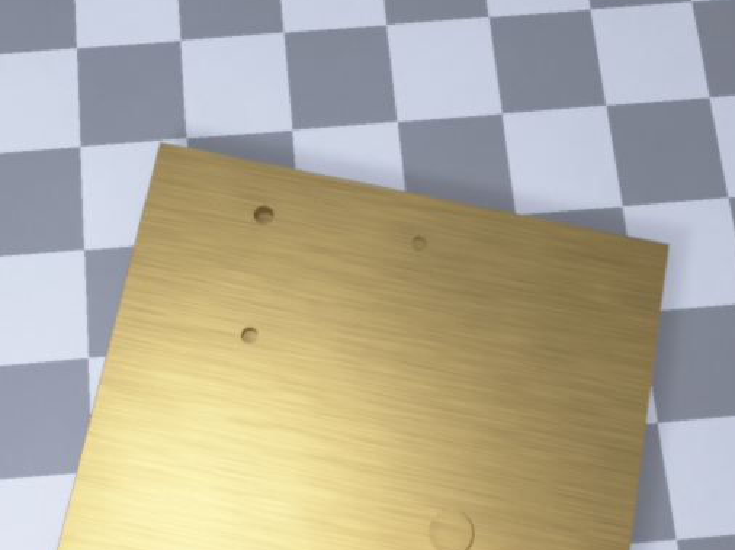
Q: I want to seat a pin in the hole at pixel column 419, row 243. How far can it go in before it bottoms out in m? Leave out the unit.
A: 0.004
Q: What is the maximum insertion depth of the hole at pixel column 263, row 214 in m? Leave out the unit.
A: 0.012
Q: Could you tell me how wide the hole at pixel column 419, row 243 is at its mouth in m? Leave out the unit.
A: 0.006
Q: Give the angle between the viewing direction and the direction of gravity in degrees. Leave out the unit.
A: 12
